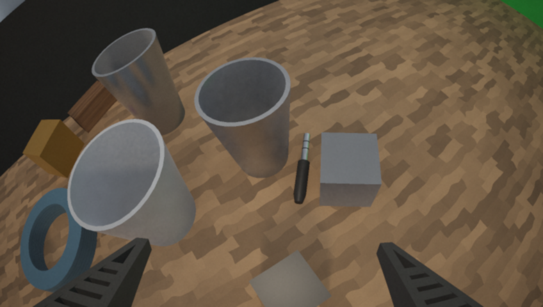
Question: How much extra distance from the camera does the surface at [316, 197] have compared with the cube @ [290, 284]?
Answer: 6.7 centimetres

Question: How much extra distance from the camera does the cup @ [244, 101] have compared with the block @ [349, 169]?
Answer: 4.1 centimetres

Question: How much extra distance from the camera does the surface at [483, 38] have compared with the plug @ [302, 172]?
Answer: 8.5 centimetres

